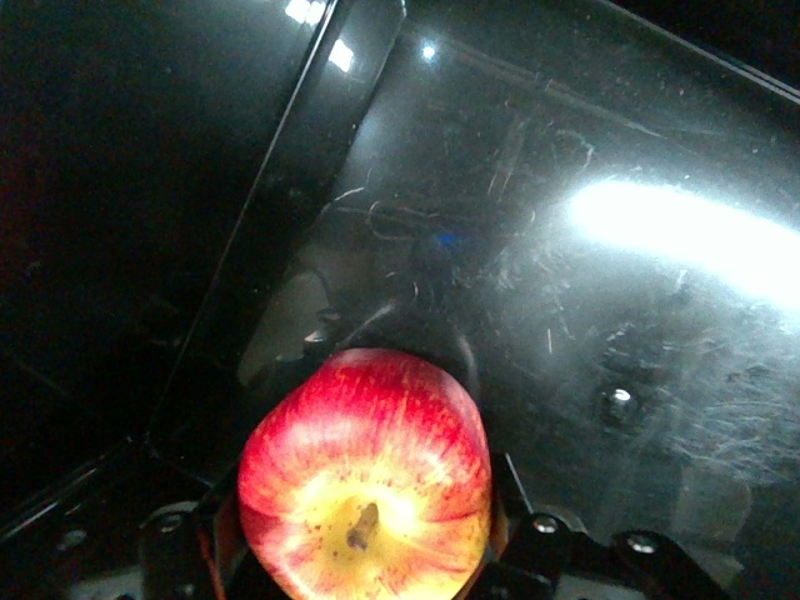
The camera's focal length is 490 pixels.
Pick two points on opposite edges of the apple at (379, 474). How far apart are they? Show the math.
Physical size ≈ 6.4 cm
Endpoints: (239, 474), (490, 474)
Apparent size = 490 − 239 = 251 px
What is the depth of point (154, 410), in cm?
19.2
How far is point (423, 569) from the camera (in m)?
0.115
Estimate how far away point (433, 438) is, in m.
0.114
